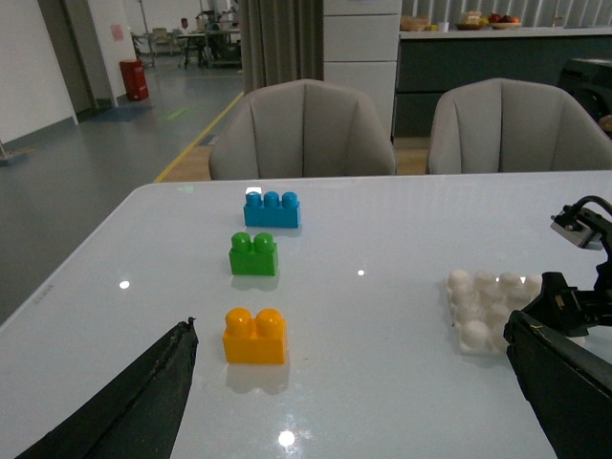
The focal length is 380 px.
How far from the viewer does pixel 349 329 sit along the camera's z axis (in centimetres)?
45.9

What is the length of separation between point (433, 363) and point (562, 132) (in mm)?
909

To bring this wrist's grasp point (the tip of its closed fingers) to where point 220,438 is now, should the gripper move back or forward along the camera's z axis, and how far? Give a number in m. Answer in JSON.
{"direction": "forward", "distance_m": 0.243}

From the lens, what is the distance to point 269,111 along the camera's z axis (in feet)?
3.42

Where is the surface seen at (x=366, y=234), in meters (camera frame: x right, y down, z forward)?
(0.105, -0.001, 0.657)

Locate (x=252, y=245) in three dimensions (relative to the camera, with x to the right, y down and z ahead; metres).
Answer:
(-0.075, 0.014, 0.543)

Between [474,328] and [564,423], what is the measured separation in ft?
1.25

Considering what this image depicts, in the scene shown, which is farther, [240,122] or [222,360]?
[240,122]

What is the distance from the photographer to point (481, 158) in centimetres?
104.9

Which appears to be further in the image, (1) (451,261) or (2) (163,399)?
(1) (451,261)

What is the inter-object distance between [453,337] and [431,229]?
10.49 inches

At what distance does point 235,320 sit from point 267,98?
79.1 centimetres

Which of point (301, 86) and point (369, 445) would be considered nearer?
point (369, 445)

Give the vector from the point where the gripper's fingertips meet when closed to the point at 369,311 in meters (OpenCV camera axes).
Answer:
(0.072, 0.075, 0.386)

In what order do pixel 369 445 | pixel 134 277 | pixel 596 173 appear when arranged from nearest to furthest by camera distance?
pixel 369 445 < pixel 134 277 < pixel 596 173

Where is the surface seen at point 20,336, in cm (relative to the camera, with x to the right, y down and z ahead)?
(-35.4, 12.5, 46.9)

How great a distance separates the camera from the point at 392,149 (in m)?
1.00

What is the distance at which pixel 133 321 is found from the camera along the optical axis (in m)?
0.48

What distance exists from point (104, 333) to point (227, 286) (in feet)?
0.53

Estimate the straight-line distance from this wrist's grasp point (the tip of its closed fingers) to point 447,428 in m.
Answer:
0.32

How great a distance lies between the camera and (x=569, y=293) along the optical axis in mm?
359

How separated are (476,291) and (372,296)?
0.13m

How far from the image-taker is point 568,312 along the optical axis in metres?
0.35

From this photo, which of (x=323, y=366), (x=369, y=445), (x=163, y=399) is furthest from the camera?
(x=323, y=366)

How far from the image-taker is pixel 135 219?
2.413ft

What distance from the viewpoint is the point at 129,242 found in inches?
25.99

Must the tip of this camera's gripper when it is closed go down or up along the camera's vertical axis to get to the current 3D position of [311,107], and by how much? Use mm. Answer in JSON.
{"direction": "up", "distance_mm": 372}
